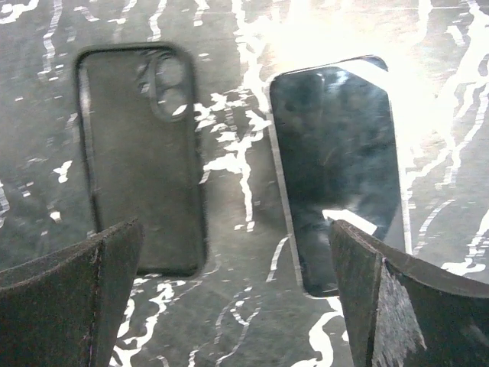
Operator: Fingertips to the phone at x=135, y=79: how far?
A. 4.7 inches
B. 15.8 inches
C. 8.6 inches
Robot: A. 4.7 inches
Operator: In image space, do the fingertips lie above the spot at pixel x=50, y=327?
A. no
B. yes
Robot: B. yes
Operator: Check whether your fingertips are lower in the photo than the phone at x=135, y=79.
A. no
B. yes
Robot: B. yes
